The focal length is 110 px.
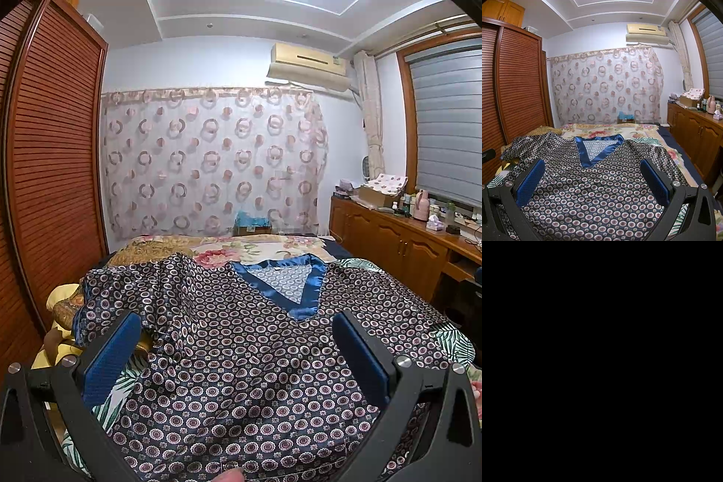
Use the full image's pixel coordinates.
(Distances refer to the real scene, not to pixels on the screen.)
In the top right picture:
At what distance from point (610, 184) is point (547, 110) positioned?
141.8cm

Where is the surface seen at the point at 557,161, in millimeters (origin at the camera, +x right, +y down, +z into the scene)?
(-175, 159, 408)

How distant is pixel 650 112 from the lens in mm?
2115

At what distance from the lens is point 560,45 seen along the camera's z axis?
80.48 inches

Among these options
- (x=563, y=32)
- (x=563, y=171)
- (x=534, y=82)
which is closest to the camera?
(x=563, y=171)

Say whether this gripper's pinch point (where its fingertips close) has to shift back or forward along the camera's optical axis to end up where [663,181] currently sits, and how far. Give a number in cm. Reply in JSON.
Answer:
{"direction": "back", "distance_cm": 5.7}

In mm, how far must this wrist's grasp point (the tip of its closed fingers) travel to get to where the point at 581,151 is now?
368

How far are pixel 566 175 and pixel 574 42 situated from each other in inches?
99.35

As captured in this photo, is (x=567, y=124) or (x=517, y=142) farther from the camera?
(x=567, y=124)

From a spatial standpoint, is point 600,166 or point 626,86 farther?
point 626,86

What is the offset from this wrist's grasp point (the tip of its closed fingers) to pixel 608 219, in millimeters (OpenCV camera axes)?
(28, 163, 54)

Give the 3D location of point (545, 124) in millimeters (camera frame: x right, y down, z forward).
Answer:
(-748, 51, 1394)

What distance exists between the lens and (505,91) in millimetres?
727

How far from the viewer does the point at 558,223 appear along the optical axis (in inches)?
6.41

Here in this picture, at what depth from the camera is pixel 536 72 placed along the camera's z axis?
3.903 ft

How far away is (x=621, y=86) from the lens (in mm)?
2122

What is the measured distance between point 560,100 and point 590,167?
220.7 cm

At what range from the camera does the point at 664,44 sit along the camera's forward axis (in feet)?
5.551

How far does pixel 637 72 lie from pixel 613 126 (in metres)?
1.168

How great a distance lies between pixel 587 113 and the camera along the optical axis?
7.607 ft

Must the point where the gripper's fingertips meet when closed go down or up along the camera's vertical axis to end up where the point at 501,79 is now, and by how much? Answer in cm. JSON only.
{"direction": "up", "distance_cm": 41.6}

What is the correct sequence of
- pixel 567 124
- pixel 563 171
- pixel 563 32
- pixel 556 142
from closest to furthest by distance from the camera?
1. pixel 563 171
2. pixel 556 142
3. pixel 567 124
4. pixel 563 32

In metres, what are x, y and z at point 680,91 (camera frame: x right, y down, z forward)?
(1.621, -0.616, 1.935)

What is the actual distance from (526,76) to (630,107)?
70.79 inches

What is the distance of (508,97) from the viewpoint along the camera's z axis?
0.772 metres

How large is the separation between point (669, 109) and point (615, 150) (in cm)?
201.5

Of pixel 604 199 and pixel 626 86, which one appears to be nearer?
pixel 604 199
